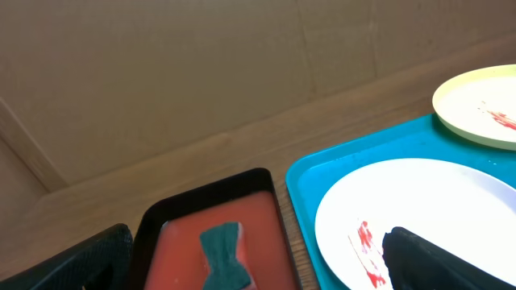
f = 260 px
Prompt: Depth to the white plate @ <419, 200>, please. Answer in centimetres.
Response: Close to 28.1 cm.

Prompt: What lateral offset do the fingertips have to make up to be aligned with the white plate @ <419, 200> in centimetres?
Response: I'd say 17.4 cm right.

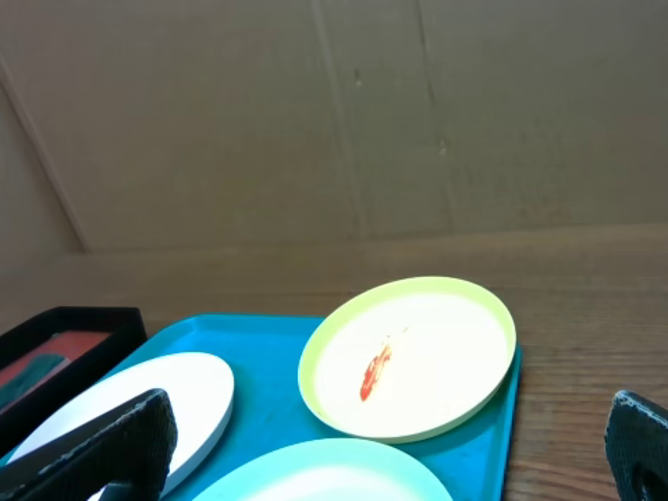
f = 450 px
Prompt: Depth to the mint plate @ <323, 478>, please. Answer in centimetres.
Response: Close to 30.2 cm.

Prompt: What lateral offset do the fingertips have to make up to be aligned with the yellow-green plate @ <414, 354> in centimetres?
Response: I'd say 2.1 cm right.

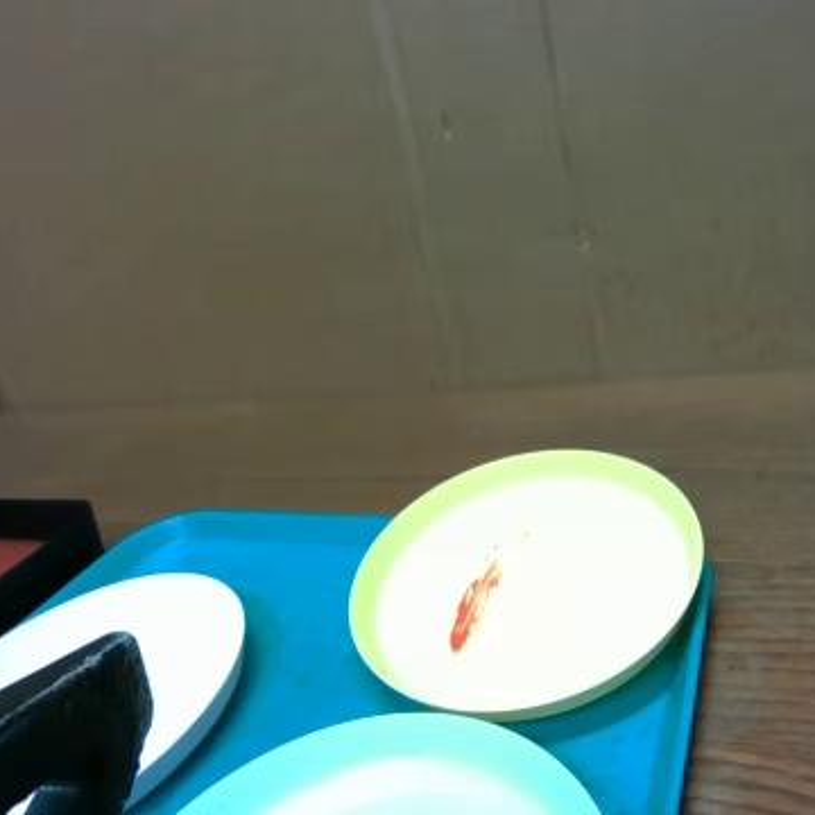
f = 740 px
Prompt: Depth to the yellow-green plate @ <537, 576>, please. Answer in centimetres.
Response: Close to 39.8 cm.

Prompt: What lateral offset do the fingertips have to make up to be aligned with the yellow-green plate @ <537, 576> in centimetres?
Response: I'd say 2.1 cm right.

